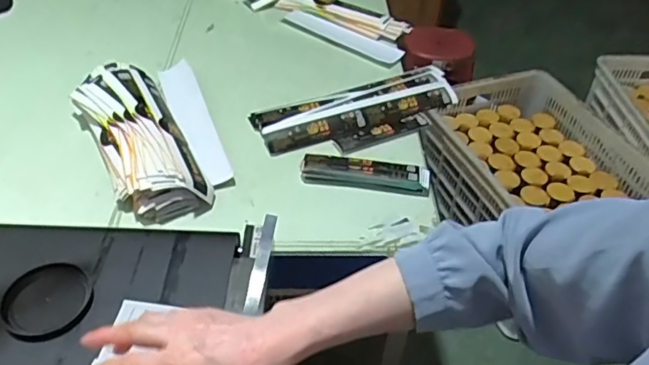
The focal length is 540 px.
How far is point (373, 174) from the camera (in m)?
0.89
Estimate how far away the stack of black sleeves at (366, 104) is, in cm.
101.9
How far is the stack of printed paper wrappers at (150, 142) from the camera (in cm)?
91.1
